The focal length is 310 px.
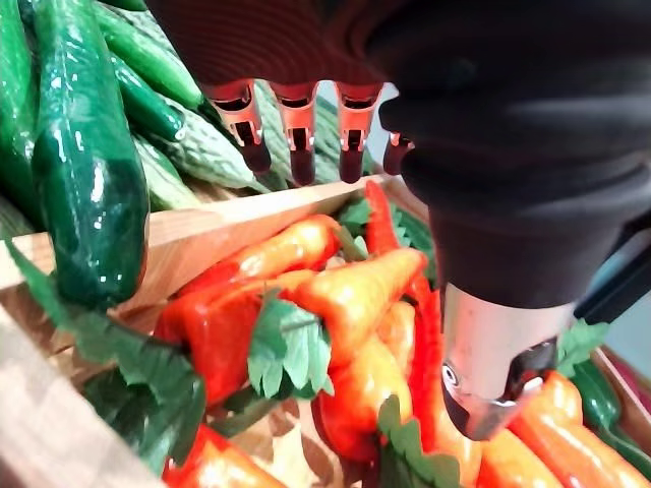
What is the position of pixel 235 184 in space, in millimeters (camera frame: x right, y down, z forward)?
(-79, -55, 245)

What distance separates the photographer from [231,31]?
0.226 feet

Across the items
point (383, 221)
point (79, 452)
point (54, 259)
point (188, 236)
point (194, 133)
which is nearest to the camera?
point (79, 452)

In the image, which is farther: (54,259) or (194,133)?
(194,133)

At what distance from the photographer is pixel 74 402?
76mm

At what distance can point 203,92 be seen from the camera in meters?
0.100

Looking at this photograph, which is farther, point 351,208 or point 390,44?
point 351,208

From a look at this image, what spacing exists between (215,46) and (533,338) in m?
0.104

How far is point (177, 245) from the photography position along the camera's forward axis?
13.8 centimetres

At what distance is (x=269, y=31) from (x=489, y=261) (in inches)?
2.74

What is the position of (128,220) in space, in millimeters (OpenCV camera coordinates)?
(-67, -11, 100)

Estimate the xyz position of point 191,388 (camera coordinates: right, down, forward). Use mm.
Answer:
(-49, 47, 107)

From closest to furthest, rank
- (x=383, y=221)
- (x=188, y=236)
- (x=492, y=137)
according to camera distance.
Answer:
(x=492, y=137) → (x=188, y=236) → (x=383, y=221)

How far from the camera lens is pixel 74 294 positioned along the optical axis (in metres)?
0.088

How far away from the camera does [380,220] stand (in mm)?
333

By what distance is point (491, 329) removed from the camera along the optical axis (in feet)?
0.249

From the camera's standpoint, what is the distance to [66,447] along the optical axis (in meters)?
0.068

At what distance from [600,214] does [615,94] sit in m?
0.020

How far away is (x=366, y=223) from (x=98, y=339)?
0.263 metres

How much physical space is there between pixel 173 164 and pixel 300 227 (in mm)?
106

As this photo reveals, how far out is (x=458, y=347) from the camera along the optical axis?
0.085 metres

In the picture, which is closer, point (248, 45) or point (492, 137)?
point (492, 137)

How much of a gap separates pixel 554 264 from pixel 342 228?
22.3 cm
